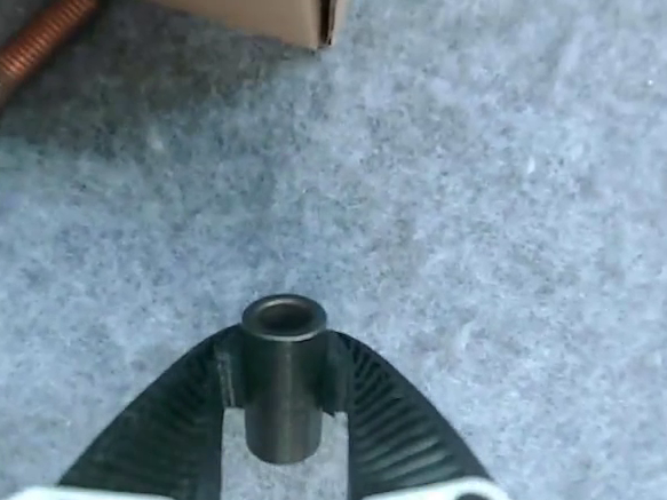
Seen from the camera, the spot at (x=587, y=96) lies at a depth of 12.4 cm.
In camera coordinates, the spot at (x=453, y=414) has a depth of 13.7 cm.
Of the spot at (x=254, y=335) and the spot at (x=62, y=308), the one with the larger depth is the spot at (x=62, y=308).
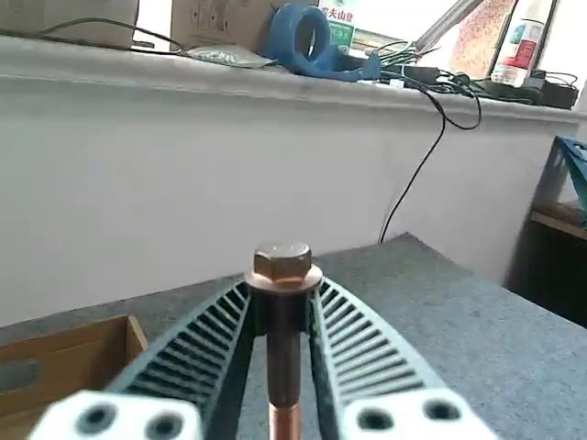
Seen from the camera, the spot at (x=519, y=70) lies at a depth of 98.3 cm.
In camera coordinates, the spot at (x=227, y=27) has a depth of 46.8 cm.
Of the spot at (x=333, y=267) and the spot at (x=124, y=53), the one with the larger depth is the spot at (x=333, y=267).
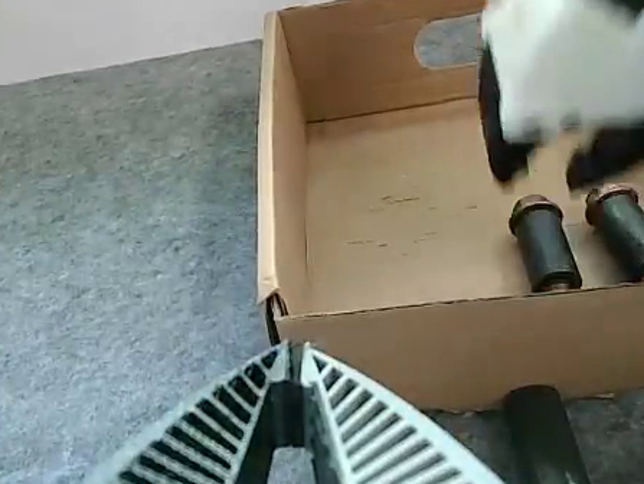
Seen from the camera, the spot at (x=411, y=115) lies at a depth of 32.4 cm.
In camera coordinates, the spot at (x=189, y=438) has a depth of 9.7 cm.
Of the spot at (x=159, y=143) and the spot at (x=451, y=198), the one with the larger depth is the spot at (x=159, y=143).
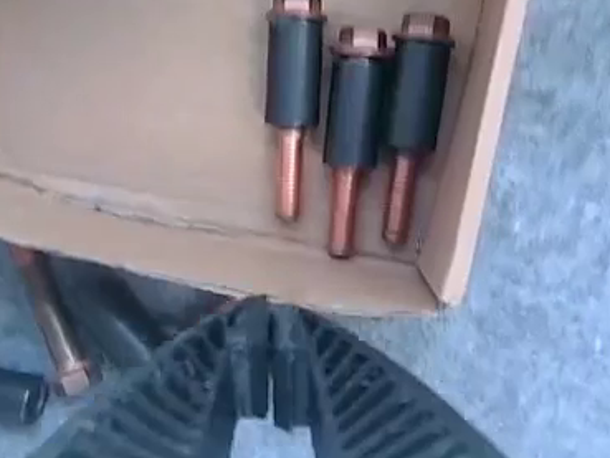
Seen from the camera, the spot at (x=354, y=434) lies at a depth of 9.7 cm.
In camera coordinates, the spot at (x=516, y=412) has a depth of 25.2 cm.
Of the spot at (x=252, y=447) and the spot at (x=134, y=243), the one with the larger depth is the spot at (x=252, y=447).
